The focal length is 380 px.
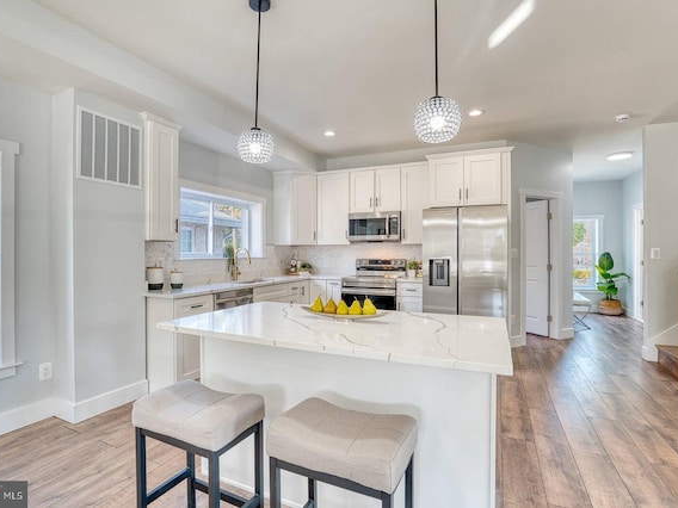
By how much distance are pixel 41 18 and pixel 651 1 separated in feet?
11.5

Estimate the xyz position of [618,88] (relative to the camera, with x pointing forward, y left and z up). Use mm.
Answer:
(3403, -2414, 1429)

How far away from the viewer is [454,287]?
14.5 feet

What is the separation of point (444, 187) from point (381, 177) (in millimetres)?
878

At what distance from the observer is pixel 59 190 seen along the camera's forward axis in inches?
107

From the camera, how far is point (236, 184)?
4774 millimetres

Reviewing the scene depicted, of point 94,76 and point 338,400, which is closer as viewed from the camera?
point 338,400

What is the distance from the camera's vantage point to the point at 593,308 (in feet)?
25.0

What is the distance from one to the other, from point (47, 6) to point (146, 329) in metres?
2.33

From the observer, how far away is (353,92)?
3412mm

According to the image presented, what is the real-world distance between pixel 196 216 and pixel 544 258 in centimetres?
471

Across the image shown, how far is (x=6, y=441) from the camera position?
7.89 ft

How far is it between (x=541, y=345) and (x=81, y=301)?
5.17 metres

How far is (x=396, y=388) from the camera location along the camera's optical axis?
168 centimetres

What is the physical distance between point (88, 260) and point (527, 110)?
4124 mm

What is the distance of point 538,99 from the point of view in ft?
11.8

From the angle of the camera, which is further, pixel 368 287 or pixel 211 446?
pixel 368 287

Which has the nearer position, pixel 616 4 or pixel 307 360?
pixel 307 360

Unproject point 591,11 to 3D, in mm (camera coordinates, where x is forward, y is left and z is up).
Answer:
(2312, -1482, 1429)

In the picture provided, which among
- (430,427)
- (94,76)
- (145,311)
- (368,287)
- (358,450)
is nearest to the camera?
(358,450)

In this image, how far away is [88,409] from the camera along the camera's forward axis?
275 centimetres

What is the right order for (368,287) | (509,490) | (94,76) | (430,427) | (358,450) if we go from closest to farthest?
(358,450) → (430,427) → (509,490) → (94,76) → (368,287)

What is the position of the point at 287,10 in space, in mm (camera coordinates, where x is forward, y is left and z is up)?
(2253, 307, 1435)
